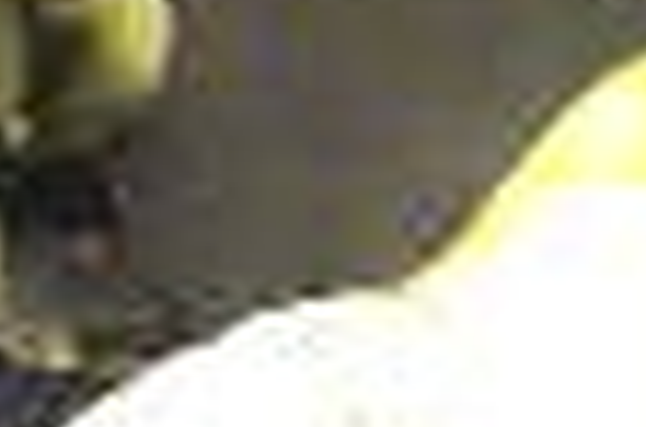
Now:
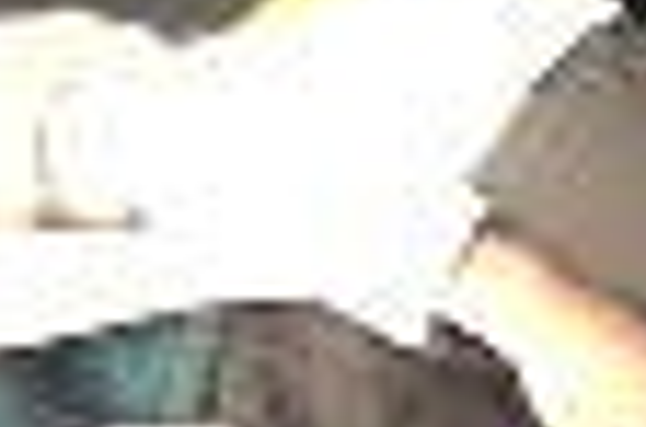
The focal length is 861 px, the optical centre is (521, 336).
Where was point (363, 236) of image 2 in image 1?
[610, 423]
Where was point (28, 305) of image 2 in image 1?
out of view
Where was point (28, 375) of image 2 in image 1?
out of view
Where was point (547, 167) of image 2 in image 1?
out of view
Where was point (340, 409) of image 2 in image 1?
out of view
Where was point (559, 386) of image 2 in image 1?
out of view
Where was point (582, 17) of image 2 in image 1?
out of view
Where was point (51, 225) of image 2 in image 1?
out of view
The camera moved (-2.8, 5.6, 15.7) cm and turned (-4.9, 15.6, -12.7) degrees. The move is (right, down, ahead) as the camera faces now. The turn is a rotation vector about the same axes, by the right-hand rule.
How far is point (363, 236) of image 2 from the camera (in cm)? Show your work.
Same point in image 1: (610, 423)
Lens distortion: small
Without the rotation = (610, 423) rotated by (4.9, -15.6, 12.7) degrees = (362, 341)
Disparity in y = 341 - 236 = 105 px
Pixels from centre = 341 - 336 = 5 px
Depth = (focal length · move down - pixels from centre · move ahead) / disparity = (861 · 5.6 - 5 · 15.7) / 105 = (4821.6 - 78.5) / 105 = 4743.1 / 105 = 45.2 cm
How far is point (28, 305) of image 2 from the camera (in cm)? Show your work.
Same point in image 1: out of view, so can't triangulate
Depth ≈ 43.7 cm
